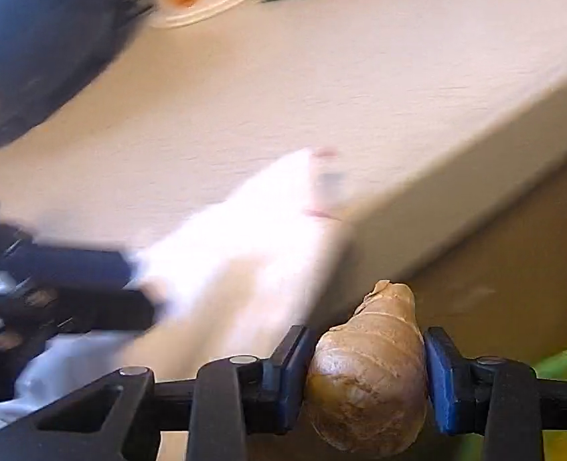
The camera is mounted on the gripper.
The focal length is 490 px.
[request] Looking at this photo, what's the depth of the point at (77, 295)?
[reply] ~149 mm.
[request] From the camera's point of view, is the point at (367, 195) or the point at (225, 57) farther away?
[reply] The point at (225, 57).
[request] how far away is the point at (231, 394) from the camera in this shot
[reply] ~83 mm.
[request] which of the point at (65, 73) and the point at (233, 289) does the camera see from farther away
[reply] The point at (65, 73).
